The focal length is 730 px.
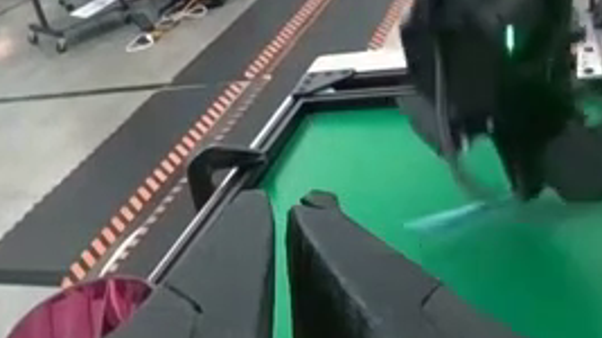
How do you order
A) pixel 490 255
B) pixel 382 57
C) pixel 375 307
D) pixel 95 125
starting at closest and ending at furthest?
pixel 375 307 < pixel 490 255 < pixel 382 57 < pixel 95 125

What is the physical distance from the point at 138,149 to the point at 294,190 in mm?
2270

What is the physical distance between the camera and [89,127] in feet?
10.681

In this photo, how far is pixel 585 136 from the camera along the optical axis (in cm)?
47.8

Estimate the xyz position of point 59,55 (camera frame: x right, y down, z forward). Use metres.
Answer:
(-1.519, -0.711, 4.404)

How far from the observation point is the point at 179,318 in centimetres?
6.7

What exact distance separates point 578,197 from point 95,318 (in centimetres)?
29.6

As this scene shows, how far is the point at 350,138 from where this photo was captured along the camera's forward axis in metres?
0.765

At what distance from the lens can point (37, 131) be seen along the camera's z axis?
3389 millimetres

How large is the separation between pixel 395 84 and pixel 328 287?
77.4 cm

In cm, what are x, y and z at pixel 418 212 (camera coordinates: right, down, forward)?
(9.4, 3.5, 62.5)

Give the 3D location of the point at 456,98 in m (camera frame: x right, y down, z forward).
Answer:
(0.089, -0.042, 0.437)

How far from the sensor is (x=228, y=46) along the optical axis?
3711 millimetres

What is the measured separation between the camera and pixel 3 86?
13.468ft

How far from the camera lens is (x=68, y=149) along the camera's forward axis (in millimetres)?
3101

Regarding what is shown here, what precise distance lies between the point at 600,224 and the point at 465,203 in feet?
0.334

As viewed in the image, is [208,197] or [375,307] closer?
[375,307]

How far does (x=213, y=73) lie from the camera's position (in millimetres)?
3430

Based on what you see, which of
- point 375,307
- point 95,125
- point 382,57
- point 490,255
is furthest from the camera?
point 95,125

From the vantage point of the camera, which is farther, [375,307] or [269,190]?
[269,190]

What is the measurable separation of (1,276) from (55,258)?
0.621 feet

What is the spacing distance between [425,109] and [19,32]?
509.2 cm
